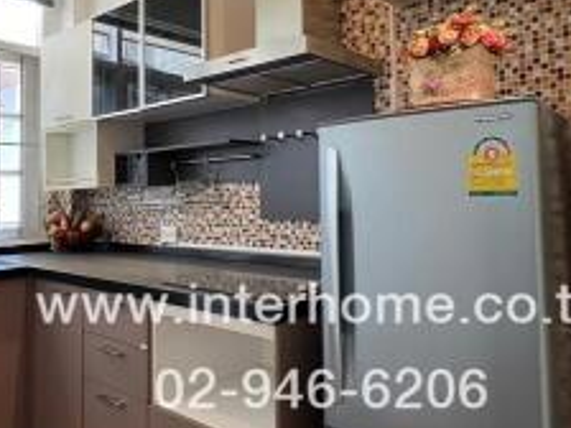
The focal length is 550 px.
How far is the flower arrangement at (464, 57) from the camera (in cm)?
151.1
